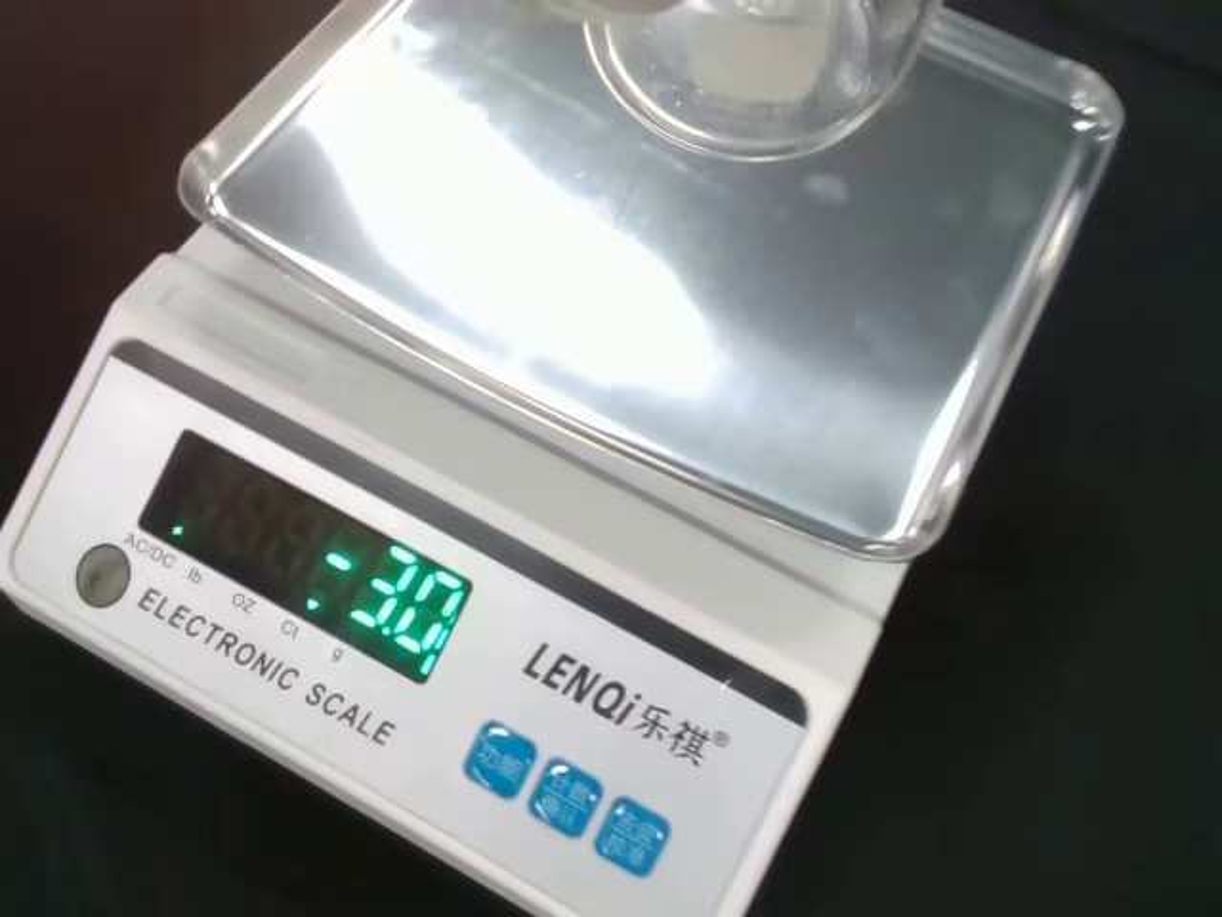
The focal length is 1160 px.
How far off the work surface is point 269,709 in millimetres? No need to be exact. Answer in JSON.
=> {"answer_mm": 28}
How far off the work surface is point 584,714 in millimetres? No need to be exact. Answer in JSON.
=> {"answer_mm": 44}
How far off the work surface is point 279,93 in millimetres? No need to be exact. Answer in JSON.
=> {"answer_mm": 74}
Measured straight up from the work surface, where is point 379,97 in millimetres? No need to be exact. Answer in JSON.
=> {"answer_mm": 71}
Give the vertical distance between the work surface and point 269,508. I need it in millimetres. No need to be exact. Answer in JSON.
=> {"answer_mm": 43}
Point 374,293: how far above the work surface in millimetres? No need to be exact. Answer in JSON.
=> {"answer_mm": 72}
